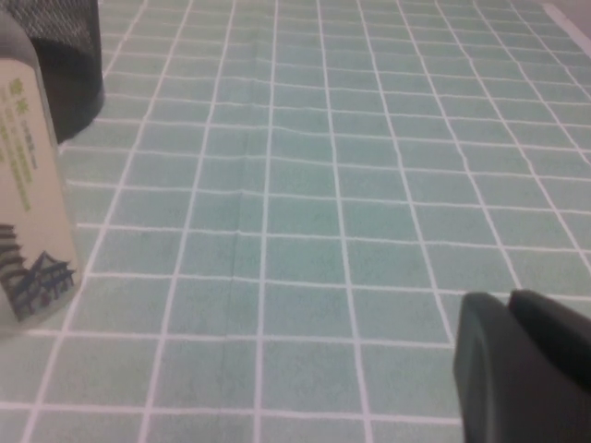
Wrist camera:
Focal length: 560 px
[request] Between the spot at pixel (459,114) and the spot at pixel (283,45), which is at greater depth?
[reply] The spot at pixel (283,45)
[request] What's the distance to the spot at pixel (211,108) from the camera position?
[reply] 46.7 centimeters
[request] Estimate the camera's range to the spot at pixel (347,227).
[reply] 36.5 centimeters
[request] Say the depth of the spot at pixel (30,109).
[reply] 23.1 centimeters
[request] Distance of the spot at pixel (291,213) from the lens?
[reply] 37.1 centimeters
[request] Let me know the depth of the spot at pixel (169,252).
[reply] 33.4 centimeters
